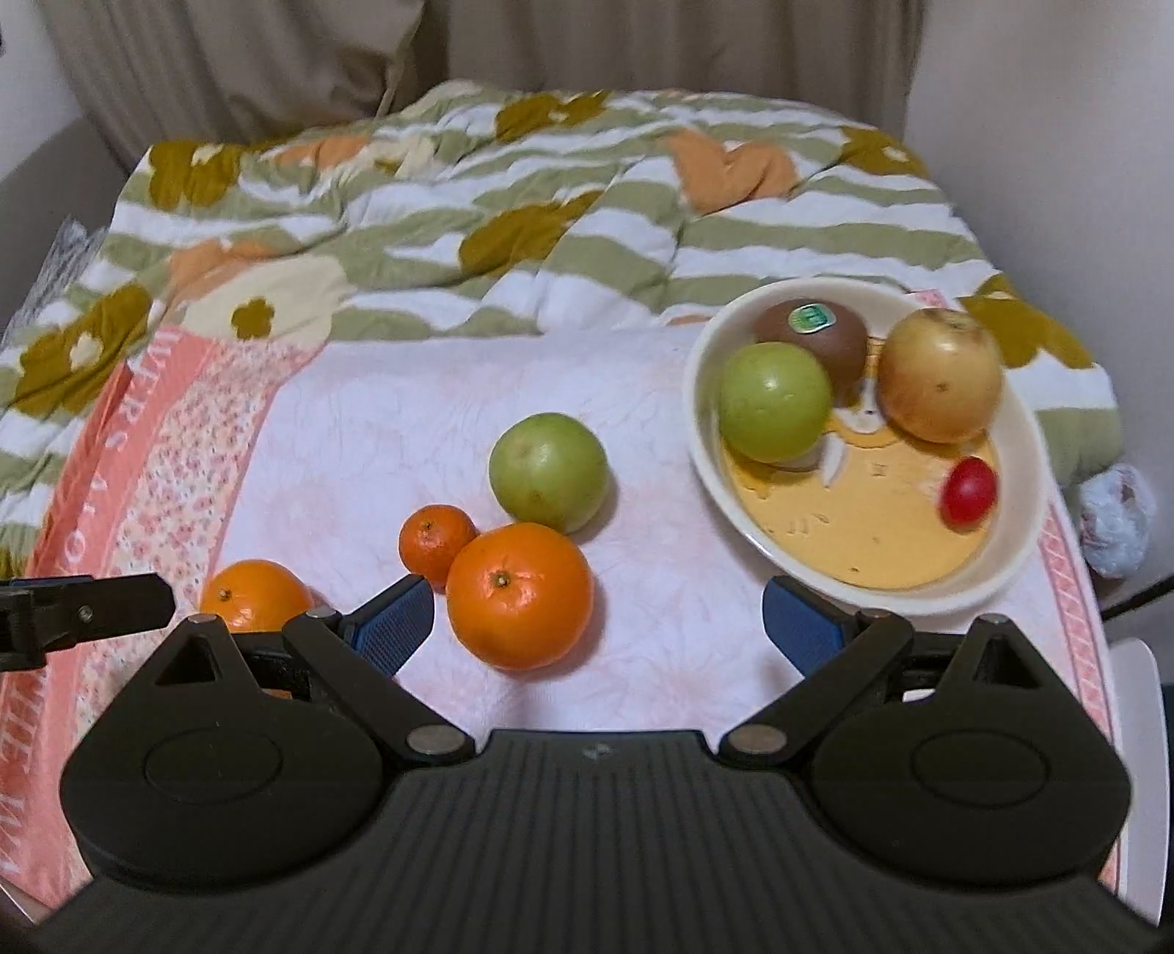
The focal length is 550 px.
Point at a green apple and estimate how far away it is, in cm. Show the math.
Location: (549, 472)
Opposite edges: (490, 454), (612, 486)
Span in the image = √((612 − 490)² + (486 − 454)²) = 126 px
Actual span ≈ 5.4 cm
Depth = focal length × actual span ÷ span in the image = 550 × 5.4 ÷ 126 = 23.6 cm
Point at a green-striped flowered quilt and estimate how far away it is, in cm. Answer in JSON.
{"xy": [514, 221], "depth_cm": 68.0}
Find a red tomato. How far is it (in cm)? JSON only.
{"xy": [969, 492], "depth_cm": 21.7}
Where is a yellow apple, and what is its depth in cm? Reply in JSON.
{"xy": [941, 375], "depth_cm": 22.2}
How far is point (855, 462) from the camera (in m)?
0.26
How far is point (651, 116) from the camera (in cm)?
88.5
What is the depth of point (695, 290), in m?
0.63
